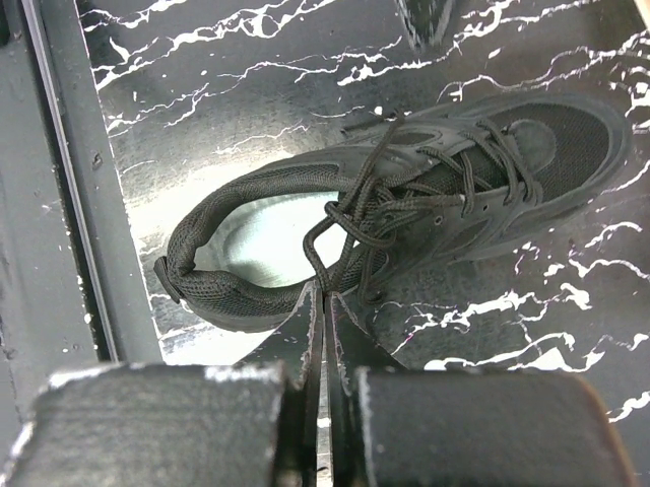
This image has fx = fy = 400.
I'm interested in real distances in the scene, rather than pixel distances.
point-to-point distance the spot at pixel x=518, y=269–the spot at pixel x=94, y=257: 30.2 cm.
the spot at pixel x=517, y=286 distance to camera: 27.3 cm.
the spot at pixel x=94, y=257 distance from viewpoint: 28.8 cm.
the spot at pixel x=120, y=229 distance from viewpoint: 28.8 cm.
direct distance the spot at pixel x=120, y=229–the spot at pixel x=24, y=112: 11.6 cm.
range the spot at pixel x=31, y=291 to the spot at pixel x=517, y=286: 34.1 cm.
